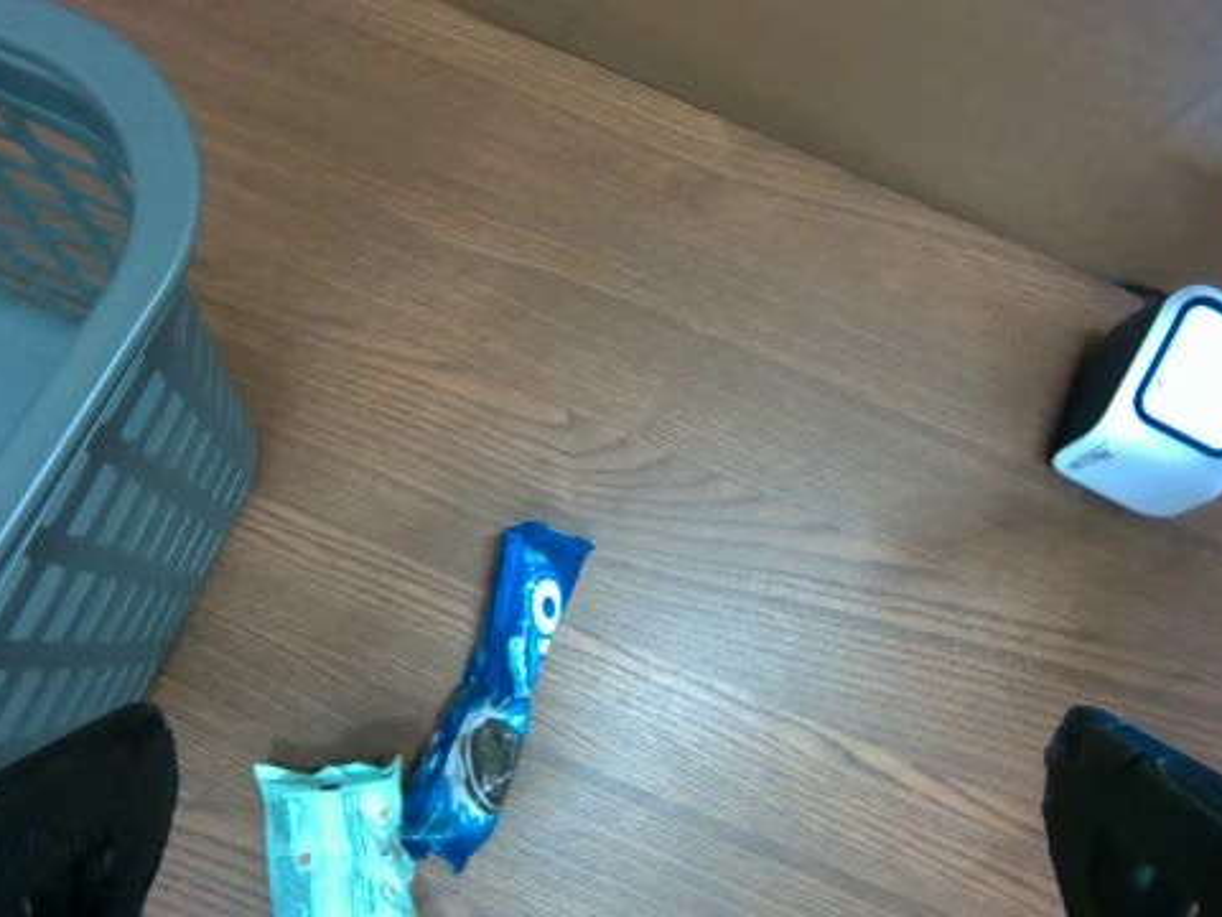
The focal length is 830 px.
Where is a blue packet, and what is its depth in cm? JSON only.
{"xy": [469, 765], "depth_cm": 43.0}
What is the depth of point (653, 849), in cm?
45.7
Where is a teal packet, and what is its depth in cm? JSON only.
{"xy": [332, 811], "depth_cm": 41.2}
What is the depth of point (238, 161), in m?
0.541
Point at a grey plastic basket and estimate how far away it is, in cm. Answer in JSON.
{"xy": [21, 454], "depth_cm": 21.4}
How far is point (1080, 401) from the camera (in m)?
0.554
